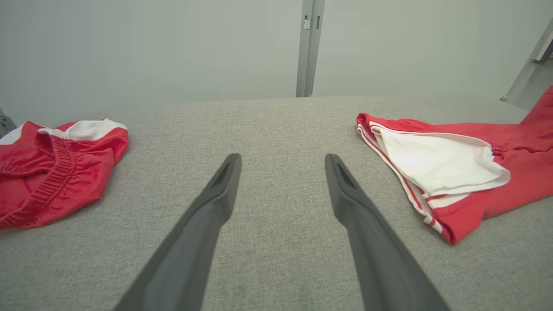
Query: Am I right that pixel (x=196, y=87) is closer to the camera than pixel (x=340, y=170), or not? Reply YES or NO.
Result: NO
Query: Am I right that pixel (x=116, y=266) is closer to the camera than pixel (x=438, y=52), or not? Reply YES or NO.
Result: YES
Query: Am I right that pixel (x=389, y=50) is closer to the camera than pixel (x=67, y=166), or not? Reply YES or NO.
Result: NO
Query: Is pixel (x=419, y=252) less than 50 cm away from where the picture was taken? Reply YES or NO.
Result: YES
Query: Let me check the distance from pixel (x=438, y=52) to pixel (x=419, y=252). [centimetres] Number only.
Result: 88.8
Query: In three-dimensional space, how far apart are pixel (x=67, y=166) and pixel (x=116, y=266)? [centimetres] Number only.
Result: 11.8
Query: What's the spatial distance between pixel (x=389, y=50) and pixel (x=340, y=170)? [centimetres] Number only.
Result: 83.6
